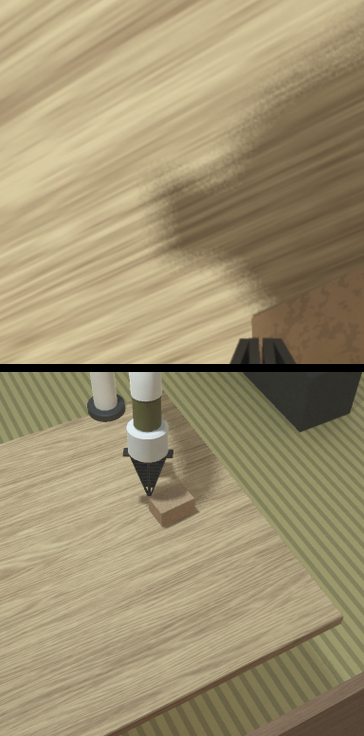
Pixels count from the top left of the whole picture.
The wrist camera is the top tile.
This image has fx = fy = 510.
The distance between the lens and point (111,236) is 0.12 m.
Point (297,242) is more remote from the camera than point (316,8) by 0.03 m.
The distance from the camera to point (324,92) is 0.10 m.
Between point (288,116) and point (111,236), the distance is 0.05 m.
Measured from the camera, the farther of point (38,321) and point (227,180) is point (38,321).
